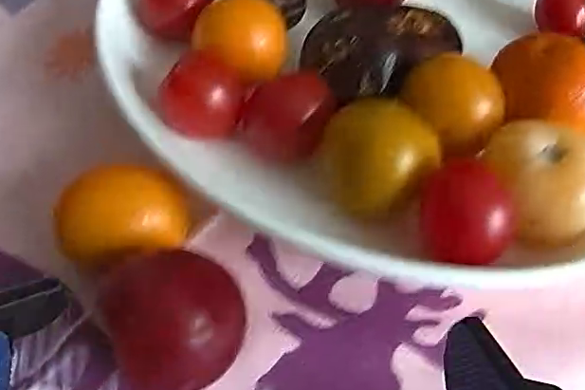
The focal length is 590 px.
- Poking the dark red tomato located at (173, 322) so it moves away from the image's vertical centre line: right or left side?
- right
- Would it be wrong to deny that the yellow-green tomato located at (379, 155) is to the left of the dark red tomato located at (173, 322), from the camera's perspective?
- no
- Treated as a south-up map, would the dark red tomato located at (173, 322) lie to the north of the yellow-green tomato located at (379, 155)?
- yes
